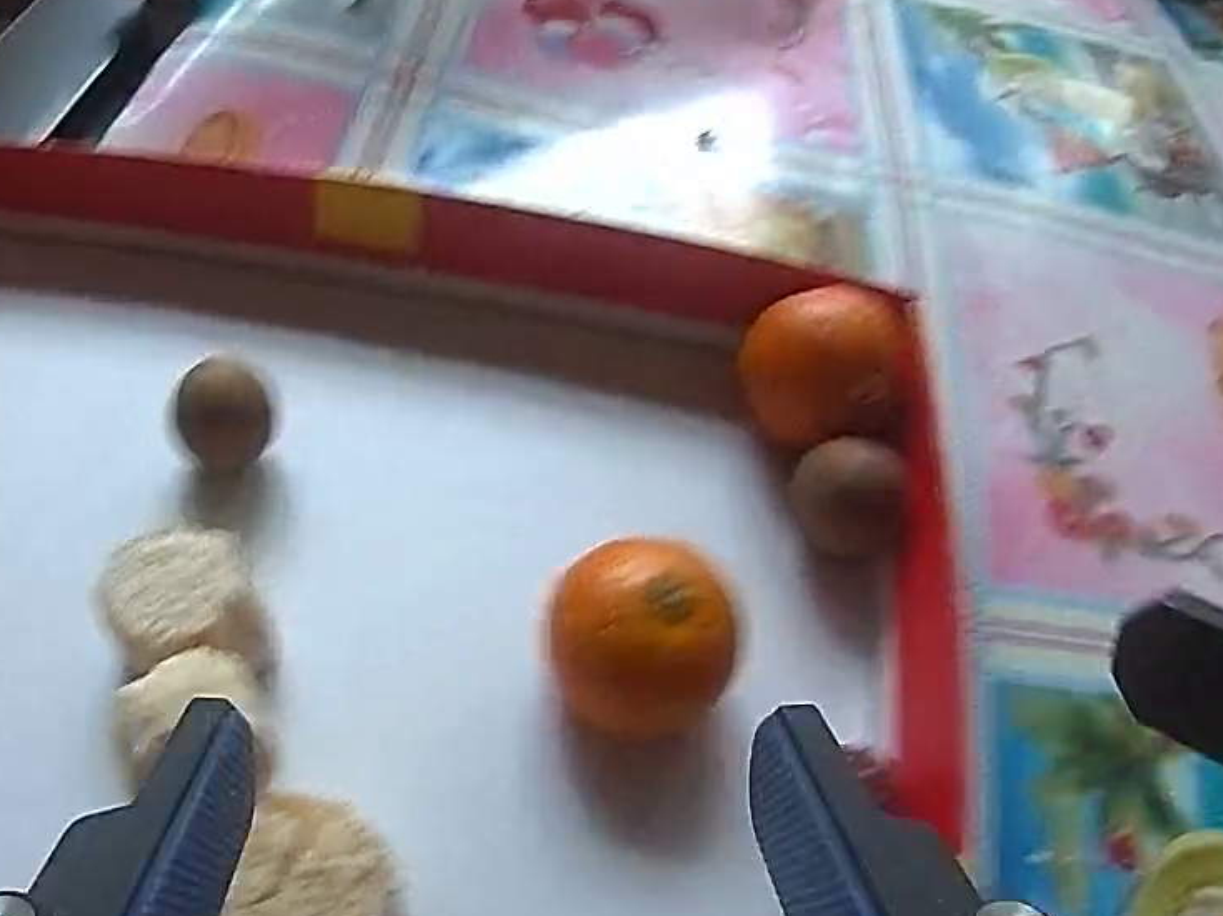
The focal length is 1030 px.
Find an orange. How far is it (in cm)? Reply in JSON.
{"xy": [645, 637], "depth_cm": 15.6}
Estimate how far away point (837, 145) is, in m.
0.29
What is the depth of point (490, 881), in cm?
15.6
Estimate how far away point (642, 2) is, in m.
0.31
